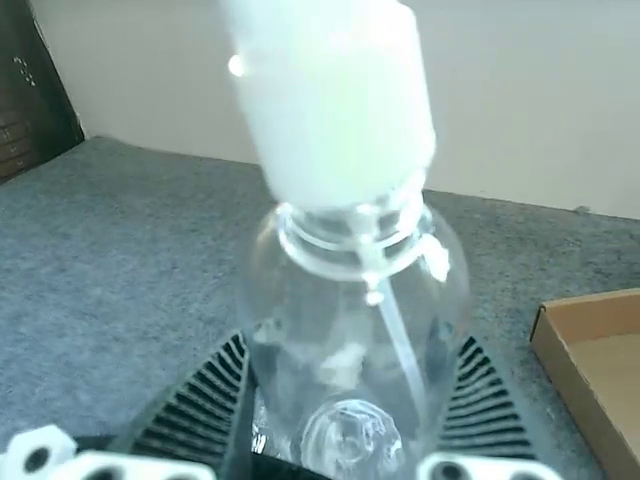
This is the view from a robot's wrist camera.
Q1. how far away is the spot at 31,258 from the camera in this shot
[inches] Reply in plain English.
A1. Estimated at 18.7 inches.

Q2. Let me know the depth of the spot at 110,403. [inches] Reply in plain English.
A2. 12.5 inches.

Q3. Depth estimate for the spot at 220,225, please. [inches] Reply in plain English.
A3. The spot at 220,225 sits about 19.4 inches away.

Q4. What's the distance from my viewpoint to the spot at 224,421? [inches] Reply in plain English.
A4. The depth is 3.6 inches.

